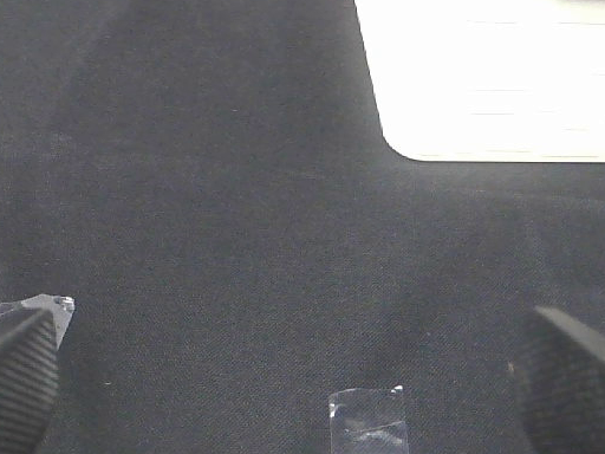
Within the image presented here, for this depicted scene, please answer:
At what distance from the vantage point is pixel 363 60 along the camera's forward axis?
0.50 metres

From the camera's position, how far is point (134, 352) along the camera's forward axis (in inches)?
13.70

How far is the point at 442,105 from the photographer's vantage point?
1.323 ft

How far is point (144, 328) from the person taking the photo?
357 mm

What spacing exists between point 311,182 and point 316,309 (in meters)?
0.10

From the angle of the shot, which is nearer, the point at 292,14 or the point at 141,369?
the point at 141,369

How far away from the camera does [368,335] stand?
1.204ft

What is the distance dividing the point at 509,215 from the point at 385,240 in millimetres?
94

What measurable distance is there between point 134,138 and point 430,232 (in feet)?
0.73

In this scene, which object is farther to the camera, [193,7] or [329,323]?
[193,7]

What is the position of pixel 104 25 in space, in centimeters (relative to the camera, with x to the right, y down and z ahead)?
(-16.7, -17.0, 49.0)

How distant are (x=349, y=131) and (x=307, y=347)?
176 millimetres

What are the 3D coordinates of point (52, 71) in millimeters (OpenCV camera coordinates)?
(-197, -122, 458)

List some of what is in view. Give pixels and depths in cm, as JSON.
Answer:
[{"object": "white container", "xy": [500, 66], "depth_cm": 37.7}]

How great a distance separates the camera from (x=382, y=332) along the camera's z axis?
0.37 metres

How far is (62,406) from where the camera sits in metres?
0.33

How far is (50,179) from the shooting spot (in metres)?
0.41
